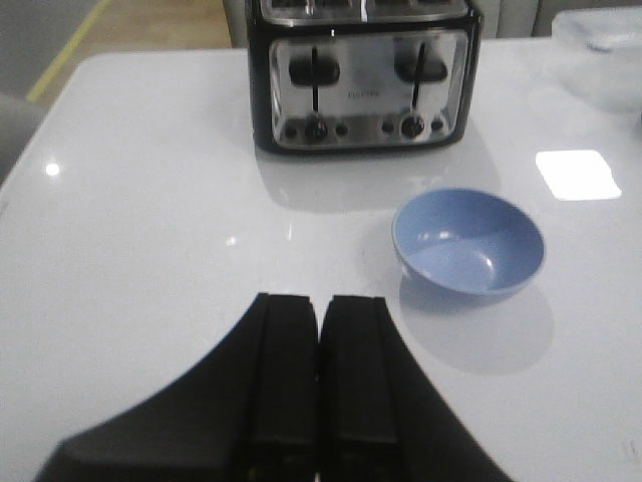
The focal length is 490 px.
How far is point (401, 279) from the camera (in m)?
0.478
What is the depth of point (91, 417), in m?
0.386
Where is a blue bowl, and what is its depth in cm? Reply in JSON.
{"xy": [466, 241], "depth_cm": 50.0}
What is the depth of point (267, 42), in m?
0.506
